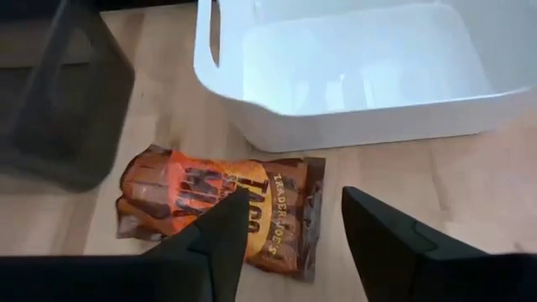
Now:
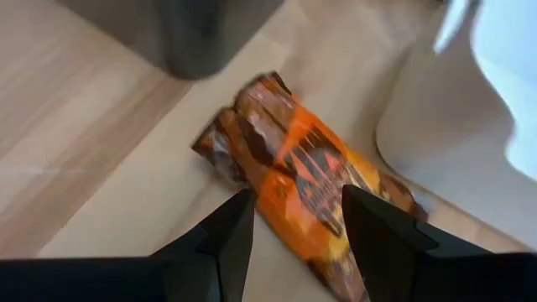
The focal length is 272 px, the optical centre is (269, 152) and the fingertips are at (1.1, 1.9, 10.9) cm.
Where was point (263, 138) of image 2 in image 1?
[153, 202]
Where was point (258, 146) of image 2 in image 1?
[154, 209]
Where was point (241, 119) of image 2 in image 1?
[130, 201]
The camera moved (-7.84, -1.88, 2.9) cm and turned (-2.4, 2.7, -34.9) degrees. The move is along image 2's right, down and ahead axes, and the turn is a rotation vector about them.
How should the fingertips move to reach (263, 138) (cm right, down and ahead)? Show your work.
In image 1: (153, 202)
Lens distortion: small
Corrected for the turn = (153, 202) rotated by (2.4, -2.7, 34.9) degrees = (134, 111)
Disparity in x = 134 - 263 = -129 px
Pixels from centre = 134 - 269 = -135 px
Depth = (focal length * move right - pixels from centre * move ahead) / disparity = (272 * (-7.84) - (-135) * 2.9) / (-129) = (-2132.48 - (-391.5)) / (-129) = -1740.98 / (-129) = 13.5 cm
Right of the camera = (x - centre x) * depth / focal length = (263 - 269) * 13.5 / 272 = -0.3 cm
Down from the camera = (y - centre y) * depth / focal length = (138 - 152) * 13.5 / 272 = -0.7 cm
Offset = (right, down, depth) - fingertips = (-0.3, -0.7, 13.5) - (1.1, 1.9, 10.9) = (-1.4, -2.6, 2.6) cm
Between the fingers? no
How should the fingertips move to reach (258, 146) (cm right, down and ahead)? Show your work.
In image 1: (154, 209)
Lens distortion: small
Corrected for the turn = (154, 209) rotated by (2.4, -2.7, 34.9) degrees = (131, 118)
Disparity in x = 131 - 258 = -127 px
Pixels from centre = 131 - 269 = -138 px
Depth = (focal length * move right - pixels from centre * move ahead) / disparity = (272 * (-7.84) - (-138) * 2.9) / (-127) = (-2132.48 - (-400.2)) / (-127) = -1732.28 / (-127) = 13.6 cm
Right of the camera = (x - centre x) * depth / focal length = (258 - 269) * 13.6 / 272 = -0.5 cm
Down from the camera = (y - centre y) * depth / focal length = (146 - 152) * 13.6 / 272 = -0.3 cm
Offset = (right, down, depth) - fingertips = (-0.5, -0.3, 13.6) - (1.1, 1.9, 10.9) = (-1.6, -2.2, 2.7) cm
Between the fingers? no
